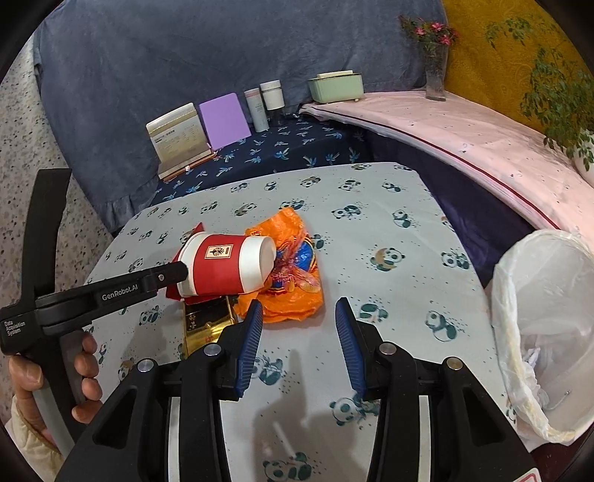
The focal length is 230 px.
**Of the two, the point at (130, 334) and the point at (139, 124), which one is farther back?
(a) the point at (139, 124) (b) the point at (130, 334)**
(a) the point at (139, 124)

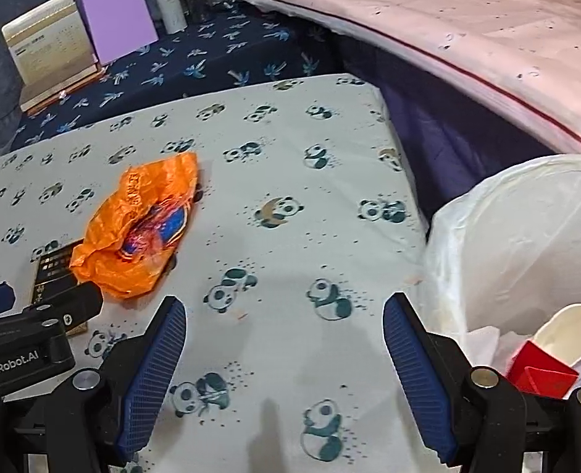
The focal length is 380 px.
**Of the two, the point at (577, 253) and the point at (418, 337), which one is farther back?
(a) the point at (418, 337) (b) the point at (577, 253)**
(b) the point at (577, 253)

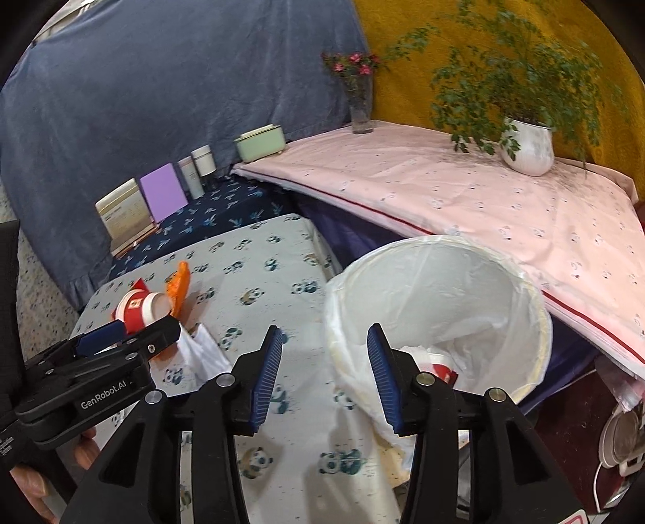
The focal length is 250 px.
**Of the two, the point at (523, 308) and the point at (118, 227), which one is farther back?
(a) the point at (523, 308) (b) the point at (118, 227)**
(b) the point at (118, 227)

